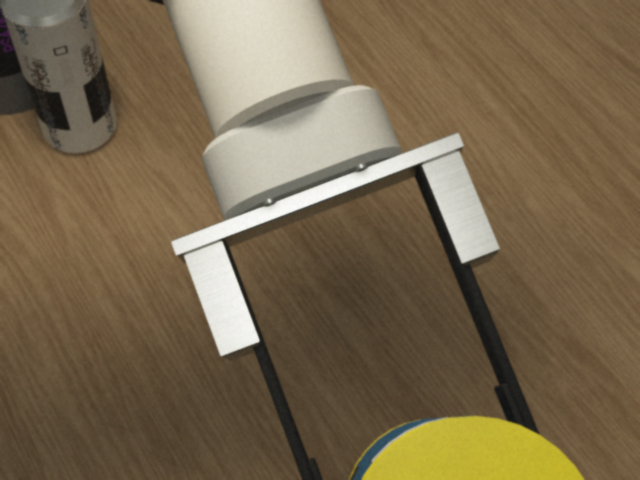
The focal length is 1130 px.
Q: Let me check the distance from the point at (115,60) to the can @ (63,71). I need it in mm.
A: Approximately 126 mm
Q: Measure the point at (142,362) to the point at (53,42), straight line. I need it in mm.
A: Approximately 206 mm
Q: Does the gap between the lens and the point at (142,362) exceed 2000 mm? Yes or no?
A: No
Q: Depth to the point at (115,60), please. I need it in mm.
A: Approximately 844 mm
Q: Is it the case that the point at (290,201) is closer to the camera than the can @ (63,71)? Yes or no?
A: Yes
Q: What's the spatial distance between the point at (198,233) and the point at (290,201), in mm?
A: Approximately 34 mm
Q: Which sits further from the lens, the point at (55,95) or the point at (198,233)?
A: The point at (55,95)
